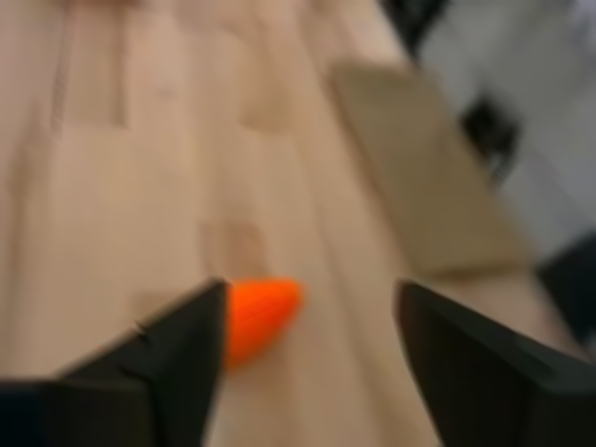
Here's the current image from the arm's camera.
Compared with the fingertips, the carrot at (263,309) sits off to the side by 2 cm to the left.
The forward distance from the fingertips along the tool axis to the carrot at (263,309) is 12 cm.
